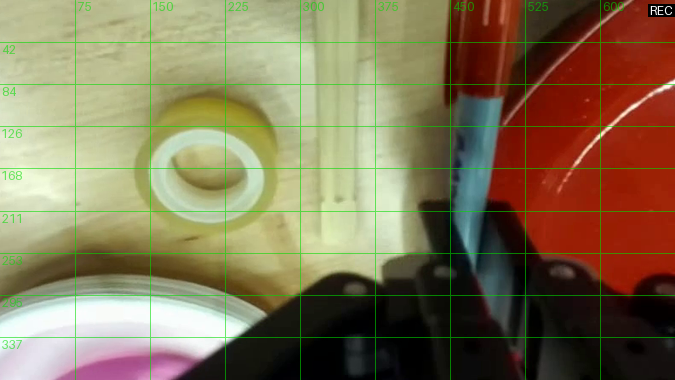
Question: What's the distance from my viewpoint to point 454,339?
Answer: 0.097 meters.

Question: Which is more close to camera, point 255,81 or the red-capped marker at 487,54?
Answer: The red-capped marker at 487,54.

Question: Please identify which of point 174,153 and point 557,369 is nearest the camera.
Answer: Point 557,369.

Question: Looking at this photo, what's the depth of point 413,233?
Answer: 0.238 meters.

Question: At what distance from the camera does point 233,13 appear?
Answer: 0.187 meters.

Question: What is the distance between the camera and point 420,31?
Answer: 0.193 meters.

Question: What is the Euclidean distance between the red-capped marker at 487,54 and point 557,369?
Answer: 0.068 meters.

